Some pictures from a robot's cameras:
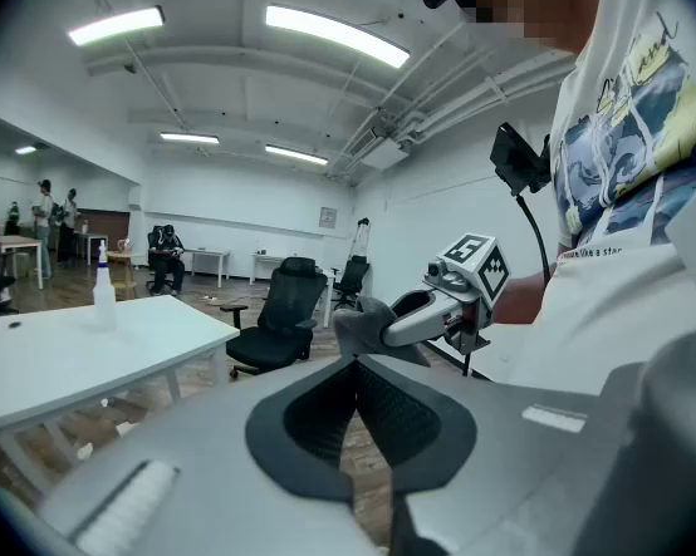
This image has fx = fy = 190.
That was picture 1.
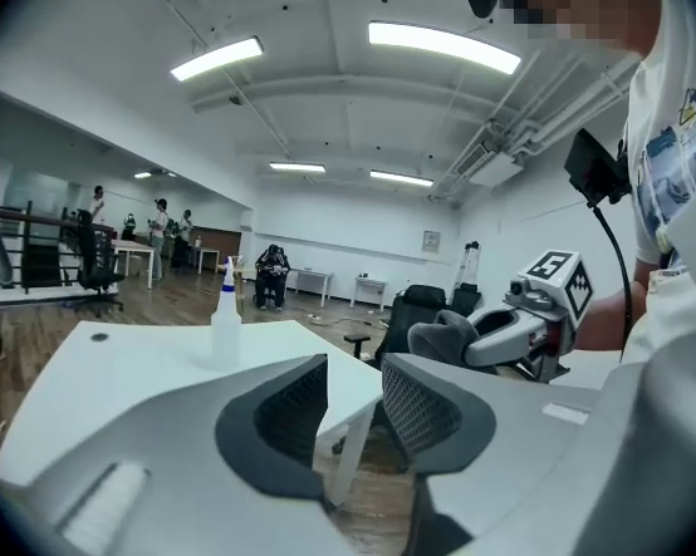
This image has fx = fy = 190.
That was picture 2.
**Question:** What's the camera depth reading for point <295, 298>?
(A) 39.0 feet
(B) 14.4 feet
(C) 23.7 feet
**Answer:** (B) 14.4 feet

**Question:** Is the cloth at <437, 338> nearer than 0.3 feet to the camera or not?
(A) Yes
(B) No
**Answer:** (B) No

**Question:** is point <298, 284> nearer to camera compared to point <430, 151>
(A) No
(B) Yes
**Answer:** (A) No

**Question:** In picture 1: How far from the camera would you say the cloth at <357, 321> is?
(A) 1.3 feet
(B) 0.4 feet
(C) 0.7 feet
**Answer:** (C) 0.7 feet

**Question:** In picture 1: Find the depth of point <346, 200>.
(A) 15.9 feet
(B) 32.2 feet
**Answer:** (A) 15.9 feet

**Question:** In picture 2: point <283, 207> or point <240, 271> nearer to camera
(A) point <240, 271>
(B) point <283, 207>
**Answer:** (A) point <240, 271>

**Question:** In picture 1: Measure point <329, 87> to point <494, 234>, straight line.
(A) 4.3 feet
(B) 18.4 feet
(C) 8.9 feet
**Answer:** (C) 8.9 feet

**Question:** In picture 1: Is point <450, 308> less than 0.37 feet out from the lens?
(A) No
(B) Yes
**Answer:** (A) No

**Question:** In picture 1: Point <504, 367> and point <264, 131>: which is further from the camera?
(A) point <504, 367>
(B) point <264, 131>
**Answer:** (B) point <264, 131>

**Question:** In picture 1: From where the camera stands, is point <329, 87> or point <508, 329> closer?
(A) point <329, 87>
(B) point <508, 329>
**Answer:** (B) point <508, 329>

